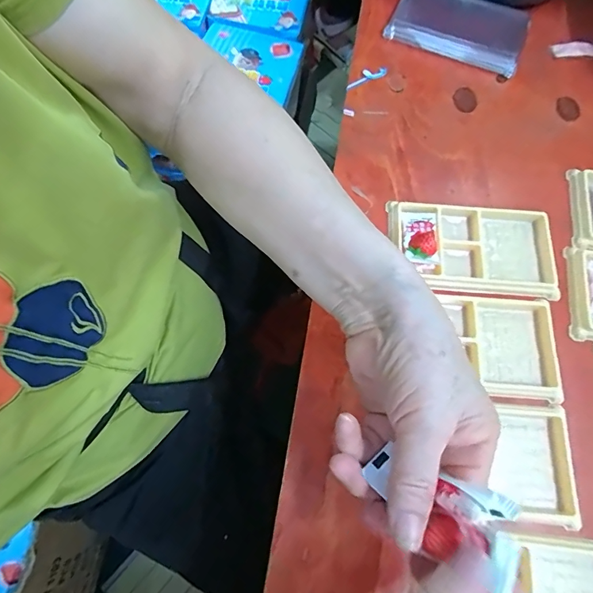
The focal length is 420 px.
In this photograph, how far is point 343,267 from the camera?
25.0 cm

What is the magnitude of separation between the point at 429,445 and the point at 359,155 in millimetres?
274

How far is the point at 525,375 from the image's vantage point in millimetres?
323

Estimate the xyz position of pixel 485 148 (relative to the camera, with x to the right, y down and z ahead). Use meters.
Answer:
(0.179, -0.140, 0.398)

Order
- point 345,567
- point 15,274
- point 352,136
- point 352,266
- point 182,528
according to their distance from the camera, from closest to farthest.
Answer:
point 15,274, point 352,266, point 345,567, point 352,136, point 182,528

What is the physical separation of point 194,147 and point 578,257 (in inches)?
12.69

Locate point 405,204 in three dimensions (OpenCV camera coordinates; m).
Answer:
(0.093, -0.079, 0.361)

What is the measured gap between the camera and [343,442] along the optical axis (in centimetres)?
23.7

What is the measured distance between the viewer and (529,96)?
423mm

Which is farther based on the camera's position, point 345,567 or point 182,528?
point 182,528

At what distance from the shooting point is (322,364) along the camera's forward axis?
330 mm

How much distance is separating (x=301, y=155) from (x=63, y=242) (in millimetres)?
150

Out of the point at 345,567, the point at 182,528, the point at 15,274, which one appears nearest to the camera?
the point at 15,274

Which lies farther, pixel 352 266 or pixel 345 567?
pixel 345 567

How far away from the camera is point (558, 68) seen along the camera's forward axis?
0.438m

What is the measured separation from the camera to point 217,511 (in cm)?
45.1

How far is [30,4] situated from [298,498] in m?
0.328

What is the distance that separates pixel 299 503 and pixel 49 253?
0.229 meters

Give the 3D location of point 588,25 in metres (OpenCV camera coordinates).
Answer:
(0.316, -0.294, 0.455)

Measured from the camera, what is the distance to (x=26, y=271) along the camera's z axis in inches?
8.32

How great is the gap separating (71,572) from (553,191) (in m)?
0.843

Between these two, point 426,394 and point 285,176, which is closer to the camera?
point 426,394

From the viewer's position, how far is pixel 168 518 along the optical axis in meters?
0.448
